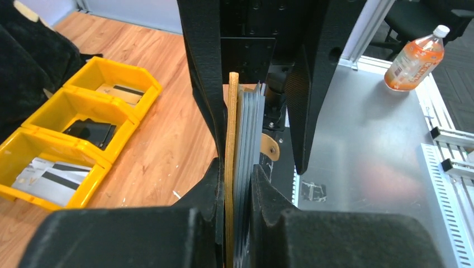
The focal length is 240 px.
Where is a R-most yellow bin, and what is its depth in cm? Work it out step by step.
Position in the image: (28, 144)
Edge pixels: (39, 206), (60, 139)
Size in the image = √((60 − 39)² + (206 − 139)²) = 70 px
Actual size ≈ 12.8 cm
Distance from the camera = focal length × actual size / size in the image = 240 × 12.8 / 70 = 43.9 cm
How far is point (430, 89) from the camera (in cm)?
81.3
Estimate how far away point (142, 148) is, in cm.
55.6
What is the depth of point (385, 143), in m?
0.651
